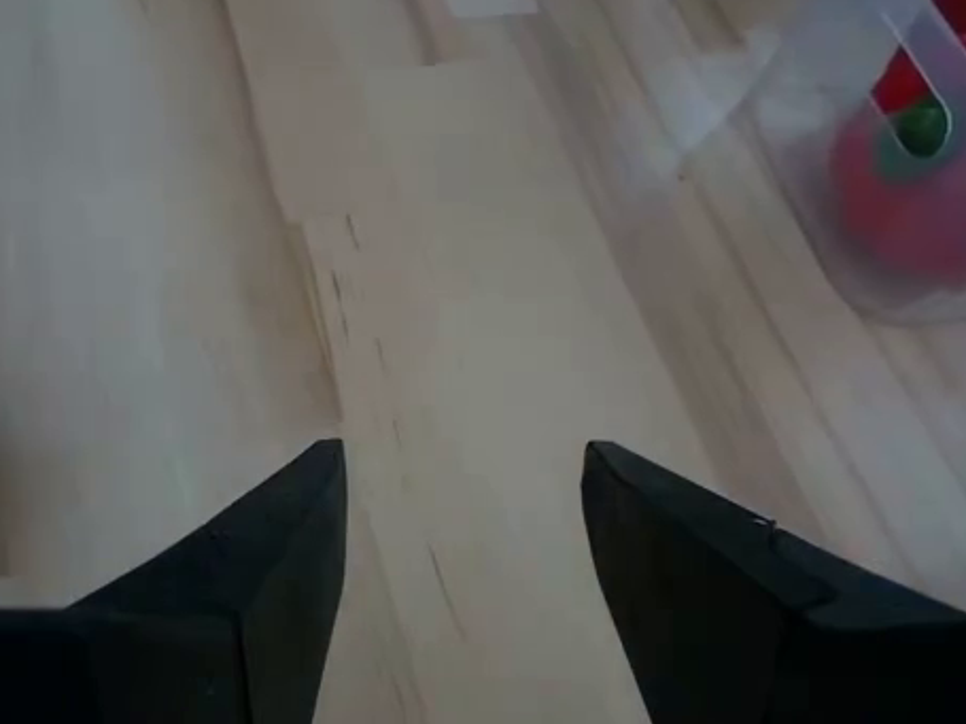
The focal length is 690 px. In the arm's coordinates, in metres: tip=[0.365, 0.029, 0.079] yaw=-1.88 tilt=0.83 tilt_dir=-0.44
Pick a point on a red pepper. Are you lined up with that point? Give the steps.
Red pepper: pixel (945, 217)
Going straight down, the gripper lands at: (401, 566)
Gap right in the picture: about 0.173 m
Gap up in the picture: about 0.108 m
Picture right, in the arm's axes = (cos(yaw), sin(yaw)) = (cos(-1.88), sin(-1.88)) = (-0.304, -0.953)
Picture up, in the arm's axes = (-sin(yaw), cos(yaw)) = (0.953, -0.304)
Move = gap right * picture right + gap up * picture up = 0.173 * (-0.304, -0.953) + 0.108 * (0.953, -0.304) = (0.050, -0.198) m
Target = tip + move = (0.365, 0.029) + (0.050, -0.198) = (0.415, -0.169) m
Length of the move = sqrt(0.050^2 + (-0.198)^2) = 0.204 m
Lined up (within 0.02 m)? 0.204 >= 0.02, so no
